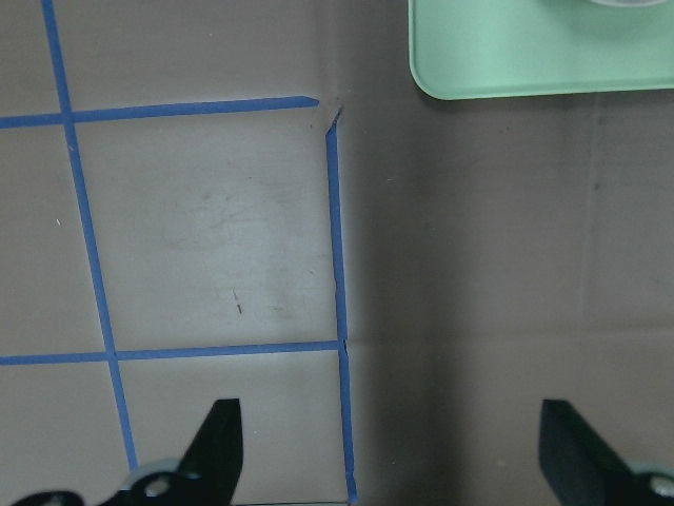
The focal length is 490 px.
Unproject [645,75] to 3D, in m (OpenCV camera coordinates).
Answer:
(0.264, -0.156, 0.432)

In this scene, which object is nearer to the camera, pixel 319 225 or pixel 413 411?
pixel 319 225

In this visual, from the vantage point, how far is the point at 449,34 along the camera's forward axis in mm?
426

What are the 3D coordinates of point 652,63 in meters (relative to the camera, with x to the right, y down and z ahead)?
(0.269, -0.165, 0.430)

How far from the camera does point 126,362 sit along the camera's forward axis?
20.13 inches

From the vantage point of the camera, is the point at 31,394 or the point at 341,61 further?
the point at 31,394

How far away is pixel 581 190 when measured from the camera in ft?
1.511

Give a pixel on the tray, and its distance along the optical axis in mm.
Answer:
(506,54), 430 mm

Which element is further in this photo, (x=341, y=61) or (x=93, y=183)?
(x=93, y=183)

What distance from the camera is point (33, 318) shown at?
0.501m

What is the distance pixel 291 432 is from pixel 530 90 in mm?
415

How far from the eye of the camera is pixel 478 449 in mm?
533

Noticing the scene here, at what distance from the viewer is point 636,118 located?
0.444 meters

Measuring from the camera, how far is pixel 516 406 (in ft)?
1.704

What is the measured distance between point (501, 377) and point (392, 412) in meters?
0.120

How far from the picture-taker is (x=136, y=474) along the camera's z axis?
1.774 feet

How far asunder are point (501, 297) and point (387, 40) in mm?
265

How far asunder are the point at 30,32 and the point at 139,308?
267mm
